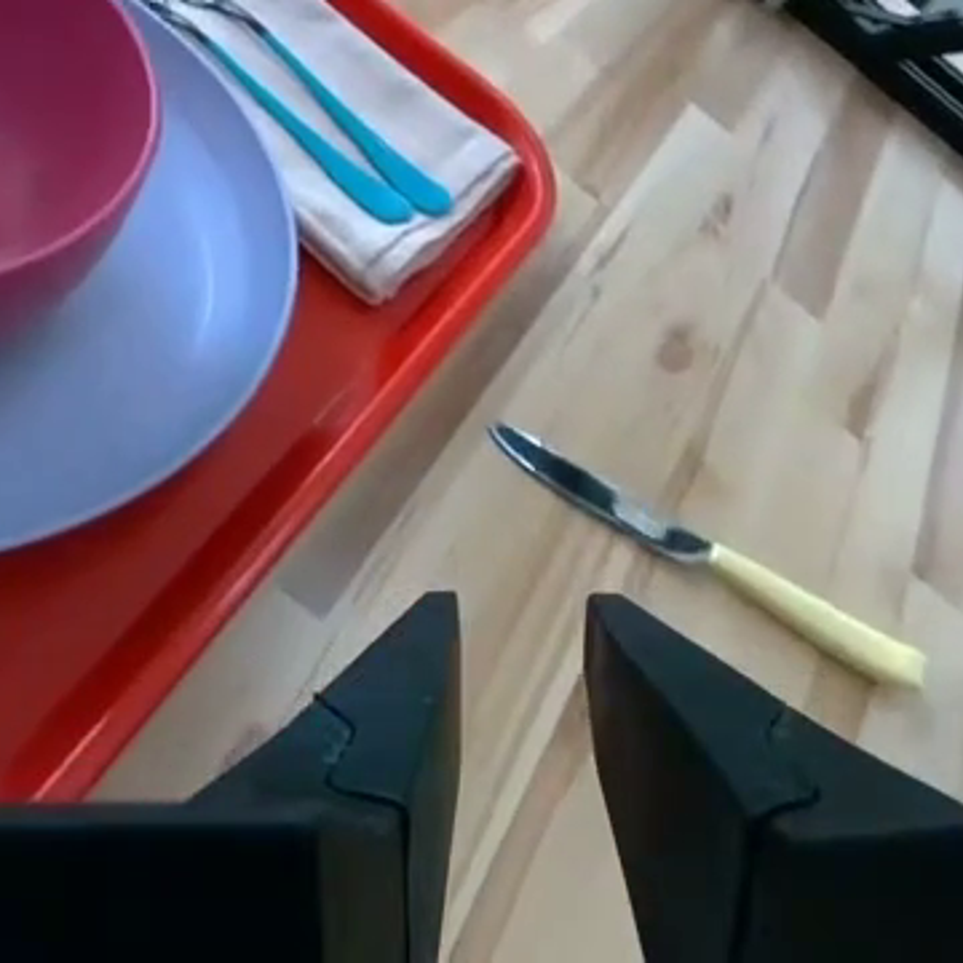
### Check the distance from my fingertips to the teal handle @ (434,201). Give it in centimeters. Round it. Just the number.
31

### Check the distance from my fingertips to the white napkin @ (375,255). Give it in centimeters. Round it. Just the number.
27

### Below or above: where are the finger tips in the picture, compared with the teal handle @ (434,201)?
below

